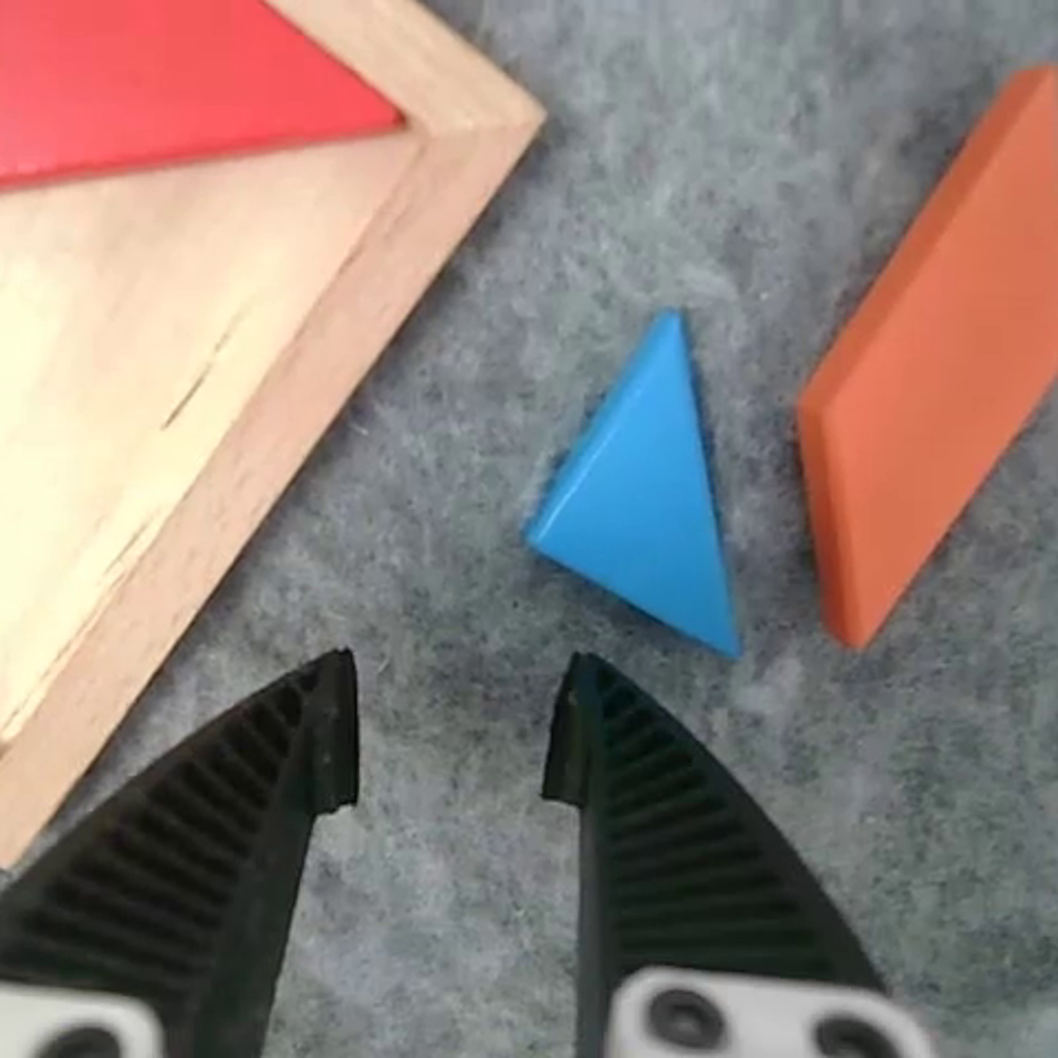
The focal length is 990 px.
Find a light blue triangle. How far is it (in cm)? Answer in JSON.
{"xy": [646, 494], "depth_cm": 12.8}
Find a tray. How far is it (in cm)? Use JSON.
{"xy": [36, 378], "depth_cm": 12.6}
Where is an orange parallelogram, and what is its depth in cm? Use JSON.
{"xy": [942, 355], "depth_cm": 12.4}
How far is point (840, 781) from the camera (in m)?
0.15
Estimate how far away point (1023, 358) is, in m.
0.13
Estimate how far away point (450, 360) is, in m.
0.13
